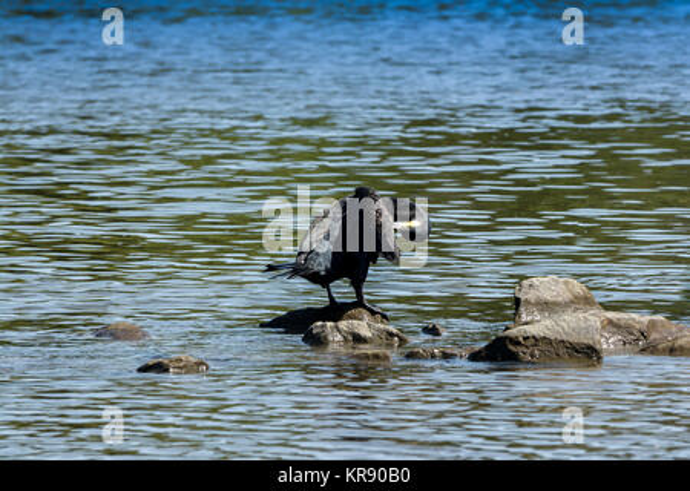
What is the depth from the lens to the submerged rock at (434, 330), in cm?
1603.1
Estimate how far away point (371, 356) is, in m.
14.891
